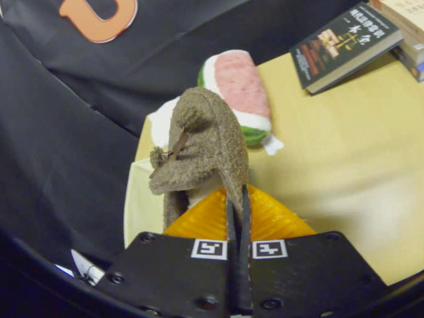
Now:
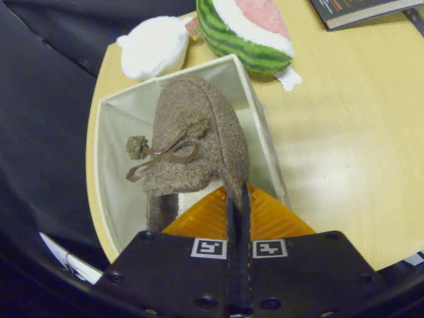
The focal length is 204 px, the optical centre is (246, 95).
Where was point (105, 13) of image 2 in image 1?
[139, 88]
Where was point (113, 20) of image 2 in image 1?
[146, 94]
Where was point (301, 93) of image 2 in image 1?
[282, 158]
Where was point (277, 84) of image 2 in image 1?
[262, 151]
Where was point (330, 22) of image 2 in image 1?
[310, 88]
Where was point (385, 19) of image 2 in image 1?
[368, 68]
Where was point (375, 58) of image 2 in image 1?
[353, 115]
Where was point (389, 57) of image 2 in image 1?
[369, 110]
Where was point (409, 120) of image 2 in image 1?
[381, 173]
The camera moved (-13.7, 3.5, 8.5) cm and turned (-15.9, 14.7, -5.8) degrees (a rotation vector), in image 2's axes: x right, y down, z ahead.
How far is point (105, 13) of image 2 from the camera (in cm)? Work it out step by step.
In image 1: (139, 88)
Lens distortion: too large to triangulate
Depth by eye ≈ 50.1 cm
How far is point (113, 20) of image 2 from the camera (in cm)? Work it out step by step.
In image 1: (146, 94)
Lens distortion: too large to triangulate
Depth by eye ≈ 53.8 cm
